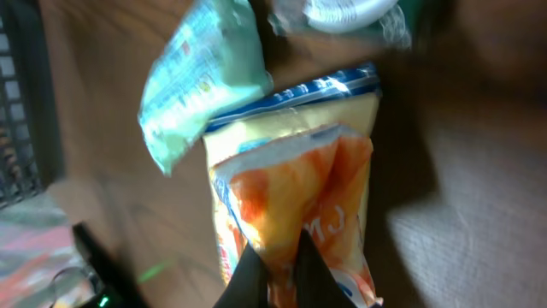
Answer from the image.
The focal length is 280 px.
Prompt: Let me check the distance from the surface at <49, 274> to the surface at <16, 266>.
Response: Roughly 0.11 meters.

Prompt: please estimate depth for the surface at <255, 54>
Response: Roughly 0.14 meters.

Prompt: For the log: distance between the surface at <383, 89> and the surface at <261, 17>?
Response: Roughly 0.08 meters.

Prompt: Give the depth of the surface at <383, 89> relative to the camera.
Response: Roughly 0.12 meters.

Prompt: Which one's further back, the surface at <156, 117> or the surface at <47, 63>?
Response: The surface at <47, 63>.

